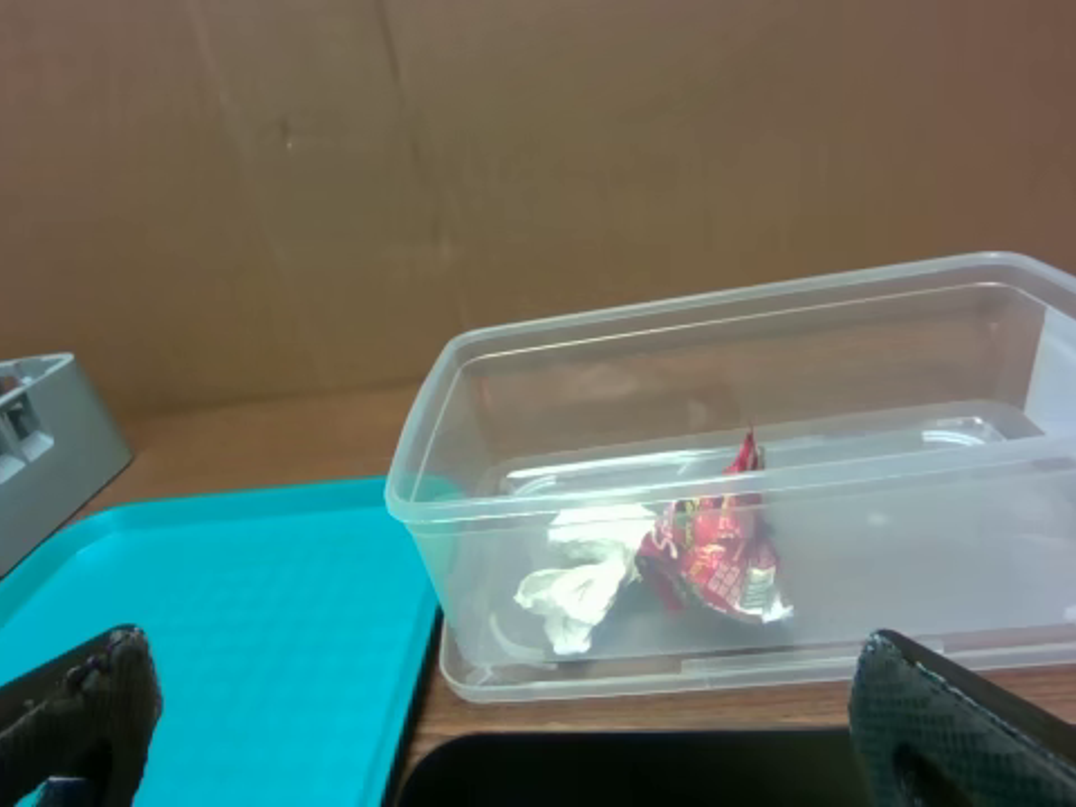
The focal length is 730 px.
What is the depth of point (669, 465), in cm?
45.1
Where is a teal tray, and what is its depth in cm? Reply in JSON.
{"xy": [270, 583], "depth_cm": 42.9}
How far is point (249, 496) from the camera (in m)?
0.498
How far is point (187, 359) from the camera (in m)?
0.689
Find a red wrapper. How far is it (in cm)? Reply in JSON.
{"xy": [709, 561], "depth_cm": 28.2}
